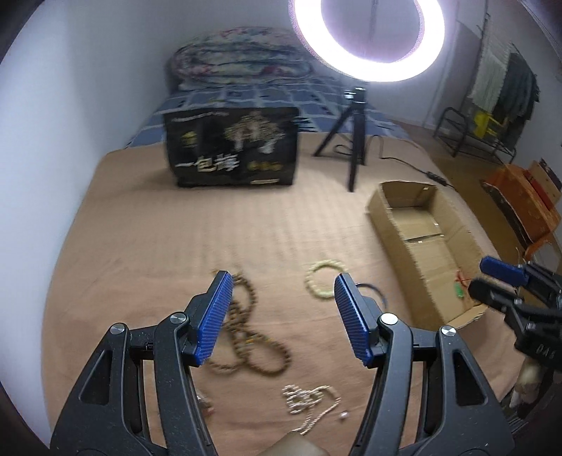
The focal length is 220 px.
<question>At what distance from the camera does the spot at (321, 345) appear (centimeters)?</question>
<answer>Approximately 22.6 centimeters.</answer>
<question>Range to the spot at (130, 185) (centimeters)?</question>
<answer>Approximately 37.7 centimeters.</answer>
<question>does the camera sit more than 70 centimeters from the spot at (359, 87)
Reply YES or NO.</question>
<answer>NO.</answer>
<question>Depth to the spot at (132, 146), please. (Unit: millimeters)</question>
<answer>Approximately 515 millimeters.</answer>
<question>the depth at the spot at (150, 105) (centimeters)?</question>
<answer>Approximately 67.5 centimeters.</answer>
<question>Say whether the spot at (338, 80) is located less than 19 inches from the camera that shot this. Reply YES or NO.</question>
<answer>NO.</answer>
